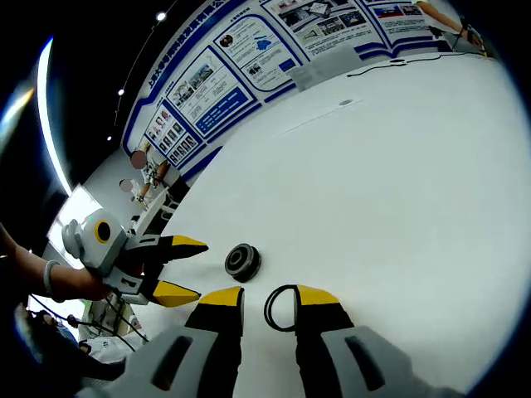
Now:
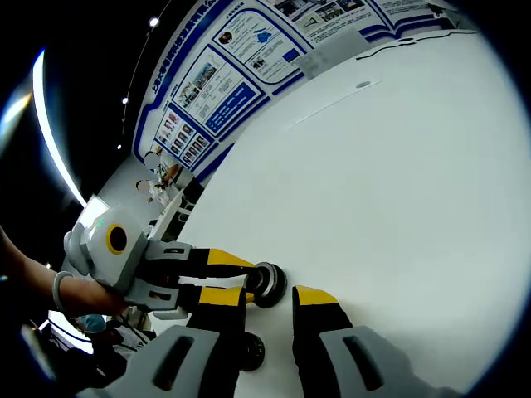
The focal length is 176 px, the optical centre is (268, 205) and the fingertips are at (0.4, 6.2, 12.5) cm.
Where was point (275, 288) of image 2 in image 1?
[249, 266]
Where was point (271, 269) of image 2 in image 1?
[249, 249]
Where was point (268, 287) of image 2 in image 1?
[243, 264]
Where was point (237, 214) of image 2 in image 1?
[222, 210]
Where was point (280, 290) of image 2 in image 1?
[254, 268]
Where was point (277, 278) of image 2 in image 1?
[253, 257]
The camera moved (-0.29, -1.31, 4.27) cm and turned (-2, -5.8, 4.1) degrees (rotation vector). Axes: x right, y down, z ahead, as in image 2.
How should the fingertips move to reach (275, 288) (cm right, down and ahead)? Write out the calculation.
In image 1: (249, 266)
Lens distortion: too large to triangulate
Estimated depth ≈ 14.0 cm
Right of the camera ≈ 0.5 cm
Down from the camera ≈ 7.3 cm
Offset = (right, down, depth) - fingertips = (0.5, 7.3, 14.0) - (0.4, 6.2, 12.5) = (0.1, 1.1, 1.5) cm
If I closed now, would that point be between the fingertips? maybe
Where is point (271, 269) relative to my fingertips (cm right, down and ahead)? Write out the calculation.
In image 1: (249, 249)
Lens distortion: small
With the camera's turn undone = (249, 249) rotated by (2, 5.8, -4.1) degrees = (270, 243)
Parallax in y = 243 - 269 = -26 px
Pixels from centre = 243 - 205 = 38 px
Depth = (focal length × move down - pixels from centre × move ahead) / parallax = (176 × (-1.31) - 38 × 4.27) / (-26) = (-230.56 - 162.26) / (-26) = -392.82 / (-26) = 15.1 cm
Right of the camera ≈ 0.3 cm
Down from the camera ≈ 5.8 cm
Offset = (right, down, depth) - fingertips = (0.3, 5.8, 15.1) - (0.4, 6.2, 12.5) = (-0.1, -0.4, 2.6) cm
If I closed now, would that point be between the fingertips? no
